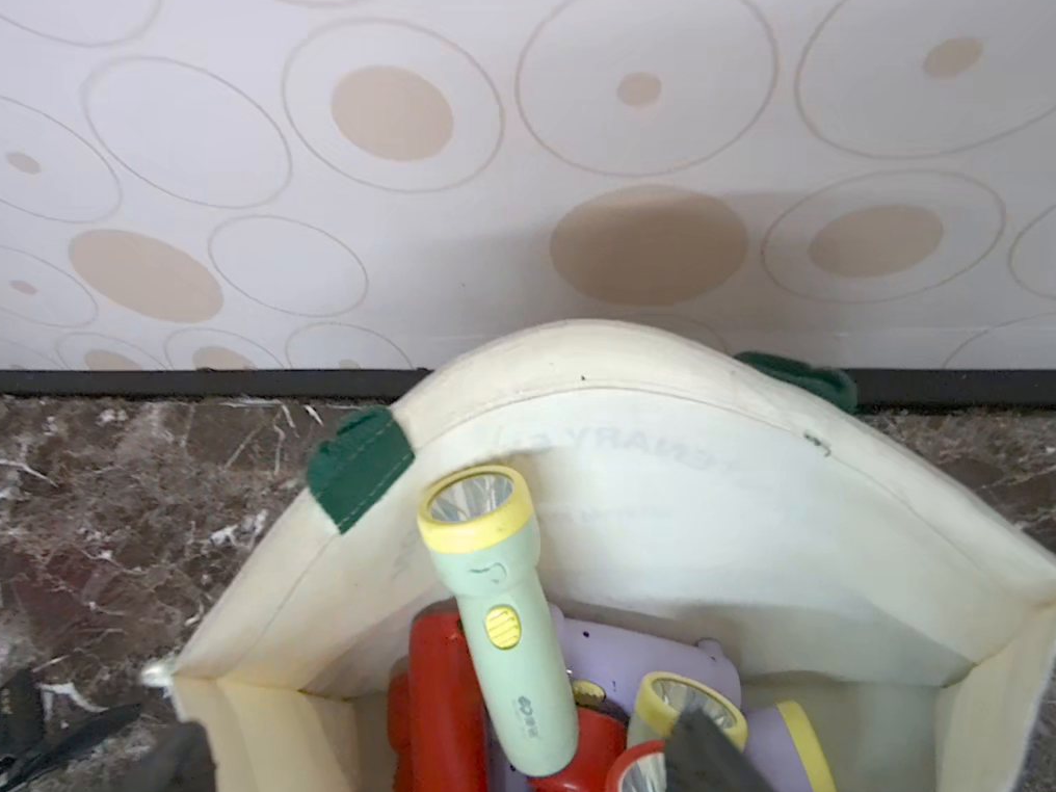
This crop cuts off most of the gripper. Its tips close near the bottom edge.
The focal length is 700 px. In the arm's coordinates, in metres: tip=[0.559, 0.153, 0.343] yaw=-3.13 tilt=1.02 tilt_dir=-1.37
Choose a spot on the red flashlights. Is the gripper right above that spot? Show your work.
Red flashlights: pixel (448, 777)
Going straight down, the gripper lands at: (604, 785)
Offset right in the image ~ -0.068 m
Offset up in the image ~ 0.002 m
Image right, in the arm's axes = (cos(yaw), sin(yaw)) = (cos(-3.13), sin(-3.13)) = (-1.000, -0.012)
Image up, in the arm's axes = (-sin(yaw), cos(yaw)) = (0.012, -1.000)
Move = offset right * image right + offset up * image up = -0.068 * (-1.000, -0.012) + 0.002 * (0.012, -1.000) = (0.068, -0.001) m
Target = tip + move = (0.559, 0.153) + (0.068, -0.001) = (0.627, 0.152) m
Distance to move = sqrt(0.068**2 + (-0.001)**2) = 0.068 m
Lined up (within 0.02 m)? 0.068 >= 0.02, so no
